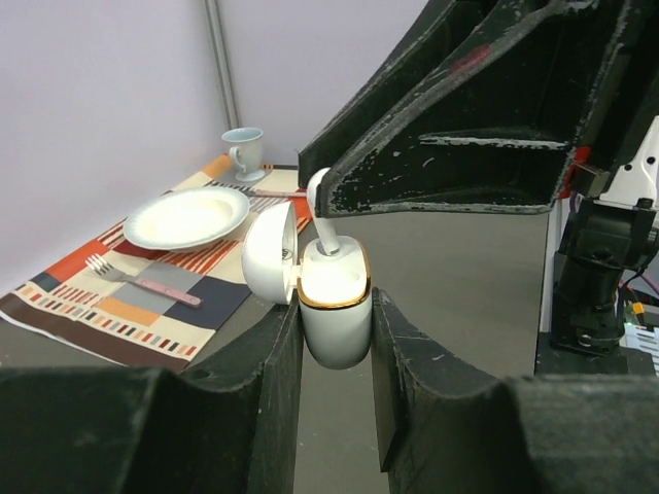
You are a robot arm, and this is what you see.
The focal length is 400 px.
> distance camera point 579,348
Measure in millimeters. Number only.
442
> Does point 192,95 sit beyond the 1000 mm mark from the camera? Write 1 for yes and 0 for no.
0
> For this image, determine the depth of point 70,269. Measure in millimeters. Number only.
621
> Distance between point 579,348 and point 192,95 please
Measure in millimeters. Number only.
844
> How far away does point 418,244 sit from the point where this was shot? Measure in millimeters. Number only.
643
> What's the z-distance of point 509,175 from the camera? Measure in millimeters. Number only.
141
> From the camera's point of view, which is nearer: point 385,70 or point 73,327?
point 385,70
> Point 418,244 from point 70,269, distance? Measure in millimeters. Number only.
547
